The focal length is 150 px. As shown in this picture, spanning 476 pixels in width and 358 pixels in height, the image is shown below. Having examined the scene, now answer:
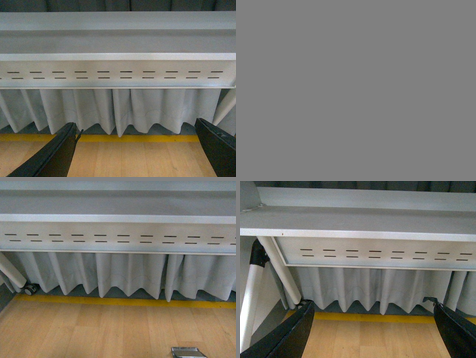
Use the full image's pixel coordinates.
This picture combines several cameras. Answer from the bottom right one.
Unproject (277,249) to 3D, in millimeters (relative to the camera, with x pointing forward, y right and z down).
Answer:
(538, -296, -80)

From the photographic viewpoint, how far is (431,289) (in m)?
0.719

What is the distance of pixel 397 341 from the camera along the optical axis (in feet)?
2.275

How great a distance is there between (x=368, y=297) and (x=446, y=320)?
691 millimetres

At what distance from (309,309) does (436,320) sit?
0.266ft

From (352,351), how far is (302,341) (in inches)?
25.54

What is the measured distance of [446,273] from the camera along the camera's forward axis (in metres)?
0.660

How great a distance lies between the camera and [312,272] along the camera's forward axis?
0.687 meters

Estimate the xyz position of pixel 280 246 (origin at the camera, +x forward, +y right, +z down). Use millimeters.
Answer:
(534, -282, -91)

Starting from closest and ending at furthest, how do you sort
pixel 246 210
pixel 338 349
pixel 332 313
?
pixel 246 210
pixel 338 349
pixel 332 313

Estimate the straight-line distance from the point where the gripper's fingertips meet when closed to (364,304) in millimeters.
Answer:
715

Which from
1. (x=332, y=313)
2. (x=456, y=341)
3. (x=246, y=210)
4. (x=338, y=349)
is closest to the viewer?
(x=456, y=341)

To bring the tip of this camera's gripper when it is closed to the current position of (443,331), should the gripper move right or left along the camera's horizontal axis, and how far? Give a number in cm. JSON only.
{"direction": "right", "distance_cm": 4.3}

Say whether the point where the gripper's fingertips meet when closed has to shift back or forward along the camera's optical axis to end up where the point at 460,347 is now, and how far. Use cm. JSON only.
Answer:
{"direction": "back", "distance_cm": 2.6}

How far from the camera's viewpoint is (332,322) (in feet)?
2.561

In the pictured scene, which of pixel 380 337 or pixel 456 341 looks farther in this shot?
pixel 380 337

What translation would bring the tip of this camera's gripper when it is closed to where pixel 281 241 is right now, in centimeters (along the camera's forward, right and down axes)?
(41.7, -27.9, -12.8)

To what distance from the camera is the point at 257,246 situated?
522mm

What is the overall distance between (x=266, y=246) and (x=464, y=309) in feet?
3.058

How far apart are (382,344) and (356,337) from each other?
0.129 m

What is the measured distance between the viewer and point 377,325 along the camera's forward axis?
0.776m

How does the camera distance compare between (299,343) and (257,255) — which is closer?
(299,343)

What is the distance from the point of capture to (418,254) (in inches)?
22.40

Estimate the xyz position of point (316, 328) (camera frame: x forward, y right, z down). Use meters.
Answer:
(0.753, -0.214, 0.289)

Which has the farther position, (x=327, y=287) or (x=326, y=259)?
(x=327, y=287)

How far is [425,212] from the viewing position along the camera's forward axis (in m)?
0.551

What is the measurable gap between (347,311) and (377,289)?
222 millimetres
